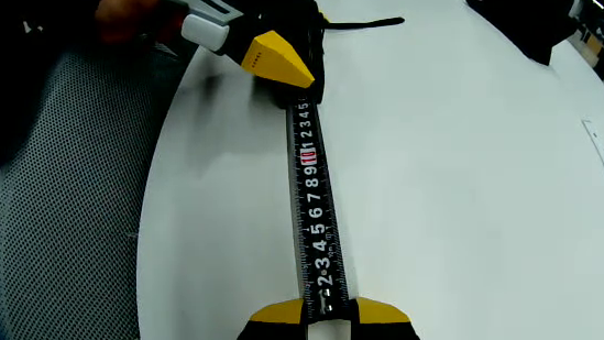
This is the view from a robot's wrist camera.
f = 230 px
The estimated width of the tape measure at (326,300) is 2.3 centimetres.
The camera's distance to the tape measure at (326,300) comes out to 10.6 centimetres.
